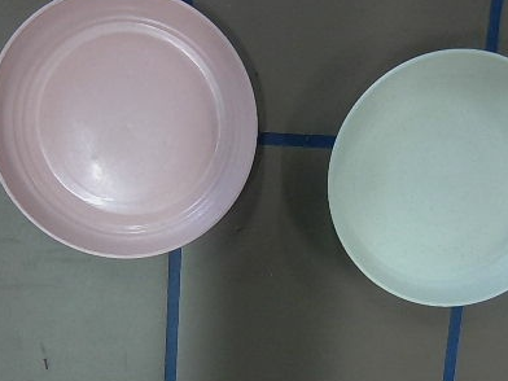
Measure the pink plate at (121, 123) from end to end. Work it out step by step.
Physical span ≈ 20.5 cm
Endpoints: (23, 24), (218, 219)
Span in pixels = √((218 − 23)² + (219 − 24)²) = 276 px
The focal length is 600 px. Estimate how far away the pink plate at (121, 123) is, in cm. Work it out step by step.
Depth = focal length × physical span / span in pixels = 600 × 20.5 / 276 = 44.6 cm
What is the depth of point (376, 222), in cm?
49.3
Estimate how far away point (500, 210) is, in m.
0.498
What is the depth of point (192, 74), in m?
0.468
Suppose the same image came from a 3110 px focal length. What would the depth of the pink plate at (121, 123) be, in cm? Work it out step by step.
Depth = focal length × physical span / span in pixels = 3110 × 20.5 / 276 = 231.0 cm
